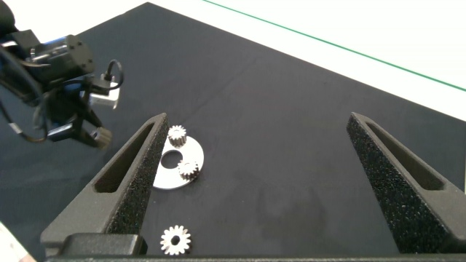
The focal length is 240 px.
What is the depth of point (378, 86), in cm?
69.5
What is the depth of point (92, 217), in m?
0.07
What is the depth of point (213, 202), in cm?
46.9
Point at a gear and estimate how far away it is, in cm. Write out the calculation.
Position in the image: (175, 241)
Edge pixels: (162, 240), (190, 240)
Size in pixels = 190 - 162 = 28 px
True size ≈ 4.9 cm
Depth = focal length × true size / size in pixels = 240 × 4.9 / 28 = 42.0 cm
